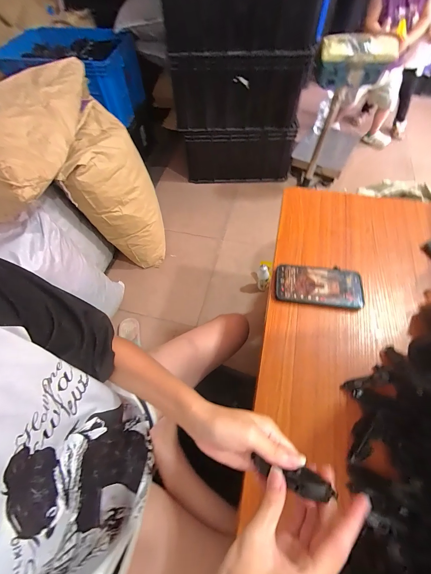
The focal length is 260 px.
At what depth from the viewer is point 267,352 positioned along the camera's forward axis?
45.7cm

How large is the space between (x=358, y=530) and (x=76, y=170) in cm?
106.2

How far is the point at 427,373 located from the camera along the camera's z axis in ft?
1.307

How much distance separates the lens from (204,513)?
0.493 meters

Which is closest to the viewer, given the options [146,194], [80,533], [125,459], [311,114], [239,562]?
[239,562]

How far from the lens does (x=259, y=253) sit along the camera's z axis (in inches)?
51.55

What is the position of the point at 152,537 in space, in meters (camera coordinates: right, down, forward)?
(-0.114, 0.452, 0.468)

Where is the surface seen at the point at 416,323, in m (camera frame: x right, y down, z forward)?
(0.364, 0.067, 0.470)

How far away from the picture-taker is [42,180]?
26.65 inches

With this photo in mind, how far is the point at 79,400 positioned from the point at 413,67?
235.0cm

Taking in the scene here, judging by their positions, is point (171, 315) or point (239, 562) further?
point (171, 315)

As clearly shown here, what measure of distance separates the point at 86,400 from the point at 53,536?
0.124 metres

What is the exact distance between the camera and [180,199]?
1586mm

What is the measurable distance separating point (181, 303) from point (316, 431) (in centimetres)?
89.7

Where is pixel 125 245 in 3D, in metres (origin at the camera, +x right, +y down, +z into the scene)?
(-0.417, -0.192, 1.199)

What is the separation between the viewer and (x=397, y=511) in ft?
1.068

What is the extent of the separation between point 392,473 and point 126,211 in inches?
43.29

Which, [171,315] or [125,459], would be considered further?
[171,315]

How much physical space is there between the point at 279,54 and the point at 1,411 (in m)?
1.477

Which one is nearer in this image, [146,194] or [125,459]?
[125,459]

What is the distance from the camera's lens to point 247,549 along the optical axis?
0.209 m

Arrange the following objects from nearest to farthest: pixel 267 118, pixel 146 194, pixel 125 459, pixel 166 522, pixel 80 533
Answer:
pixel 80 533 < pixel 125 459 < pixel 166 522 < pixel 146 194 < pixel 267 118

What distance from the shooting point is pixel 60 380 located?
0.935 feet
